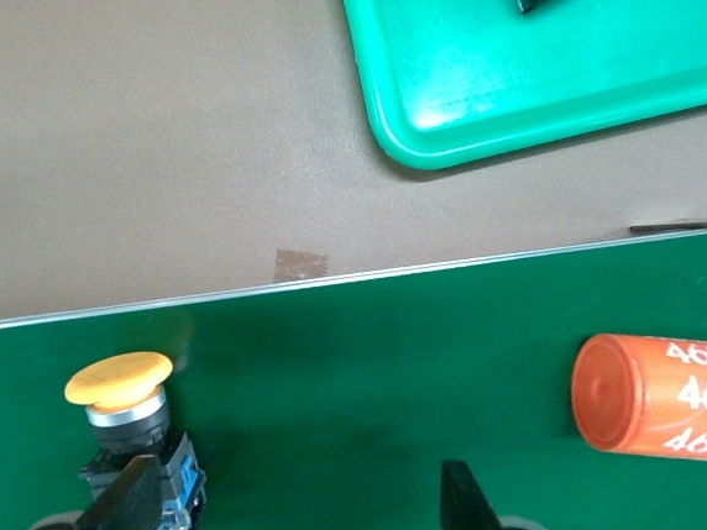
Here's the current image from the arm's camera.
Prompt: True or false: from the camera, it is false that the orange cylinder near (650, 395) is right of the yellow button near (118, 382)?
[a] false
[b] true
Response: [a] false

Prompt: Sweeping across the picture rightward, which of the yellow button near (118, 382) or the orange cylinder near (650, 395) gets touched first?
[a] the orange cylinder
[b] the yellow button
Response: [b] the yellow button

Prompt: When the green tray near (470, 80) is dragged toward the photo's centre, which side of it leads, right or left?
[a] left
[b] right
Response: [a] left

